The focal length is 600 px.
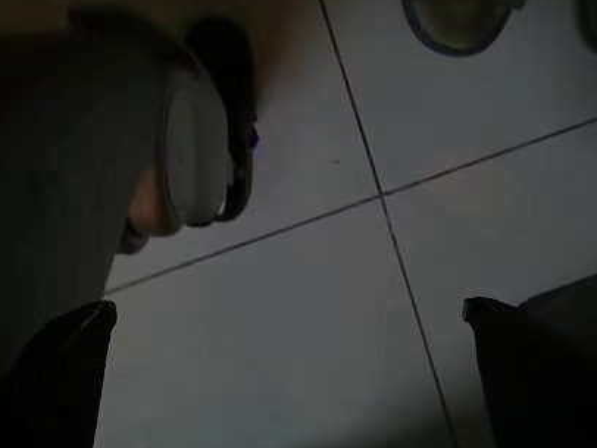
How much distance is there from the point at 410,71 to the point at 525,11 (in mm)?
102

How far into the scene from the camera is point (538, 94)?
548 millimetres

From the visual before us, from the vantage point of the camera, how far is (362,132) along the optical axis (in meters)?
0.557

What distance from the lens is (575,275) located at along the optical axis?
60.7 cm

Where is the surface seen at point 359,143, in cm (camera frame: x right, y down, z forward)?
(5.5, -7.5, 55.8)

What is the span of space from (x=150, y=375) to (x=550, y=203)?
434mm

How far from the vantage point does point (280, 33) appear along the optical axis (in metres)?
0.527

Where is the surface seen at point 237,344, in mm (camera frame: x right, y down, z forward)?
(-65, 126, 619)

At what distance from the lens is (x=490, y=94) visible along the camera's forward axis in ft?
1.794

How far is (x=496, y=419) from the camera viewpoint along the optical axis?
0.348ft

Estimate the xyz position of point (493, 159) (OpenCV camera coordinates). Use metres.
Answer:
(0.178, -0.060, 0.566)

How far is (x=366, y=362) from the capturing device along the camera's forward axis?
63.4 centimetres

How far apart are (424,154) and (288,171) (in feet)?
0.411

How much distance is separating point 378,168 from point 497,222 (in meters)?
0.127

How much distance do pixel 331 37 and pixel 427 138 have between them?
0.415 feet

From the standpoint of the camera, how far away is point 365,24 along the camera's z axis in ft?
1.725

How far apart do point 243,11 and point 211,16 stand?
0.029 metres

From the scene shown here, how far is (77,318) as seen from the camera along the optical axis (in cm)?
9.5
